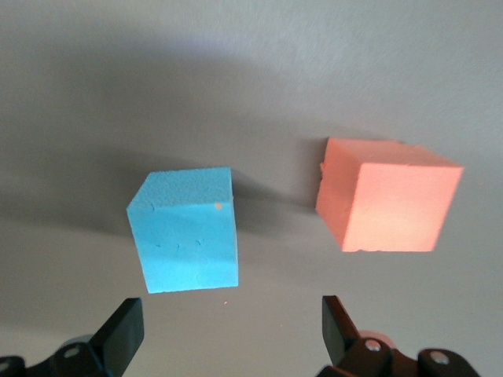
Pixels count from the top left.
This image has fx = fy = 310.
### Should the orange block near (387, 192) be slid right or left to be centred horizontally, assuming the camera doesn't move?
A: right B: left
B

### camera frame: the location of the orange block near (387, 192) relative to the light blue block near (181, 212), as left/right, up/down, forward/back distances?
A: right: 0.117 meters; up: 0.011 meters; forward: 0.002 meters B: left: 0.117 meters; up: 0.011 meters; forward: 0.002 meters
A

